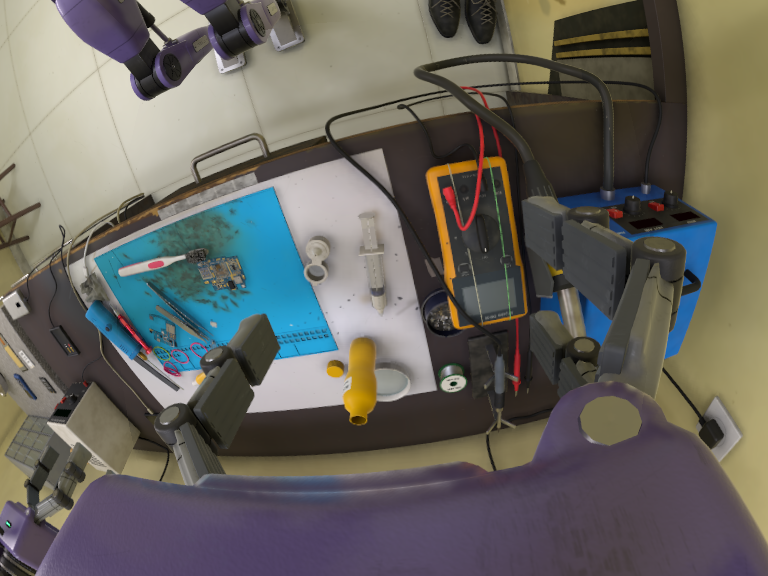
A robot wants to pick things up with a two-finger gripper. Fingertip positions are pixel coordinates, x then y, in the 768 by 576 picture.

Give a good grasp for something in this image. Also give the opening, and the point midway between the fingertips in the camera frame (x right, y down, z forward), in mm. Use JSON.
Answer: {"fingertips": [[335, 396], [385, 396]], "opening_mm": 62, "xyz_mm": [-30, 136, 412]}

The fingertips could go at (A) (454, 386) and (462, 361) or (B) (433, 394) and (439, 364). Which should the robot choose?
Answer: A

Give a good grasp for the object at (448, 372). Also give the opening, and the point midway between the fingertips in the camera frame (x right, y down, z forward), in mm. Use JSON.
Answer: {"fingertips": [[432, 378], [470, 369]], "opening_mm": 64, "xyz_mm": [110, 141, 536]}

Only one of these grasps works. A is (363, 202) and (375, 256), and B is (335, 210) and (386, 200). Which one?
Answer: A

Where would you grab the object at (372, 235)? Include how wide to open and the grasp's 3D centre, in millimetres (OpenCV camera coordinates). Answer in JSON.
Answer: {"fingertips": [[354, 232], [384, 229]], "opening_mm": 36, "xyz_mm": [-17, -68, 399]}

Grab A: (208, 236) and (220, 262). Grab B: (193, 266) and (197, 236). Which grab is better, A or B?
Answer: B

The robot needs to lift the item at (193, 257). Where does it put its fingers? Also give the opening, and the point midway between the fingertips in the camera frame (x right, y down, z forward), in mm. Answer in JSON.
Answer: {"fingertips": [[193, 240], [204, 265]], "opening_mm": 39, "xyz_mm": [-250, -47, 412]}

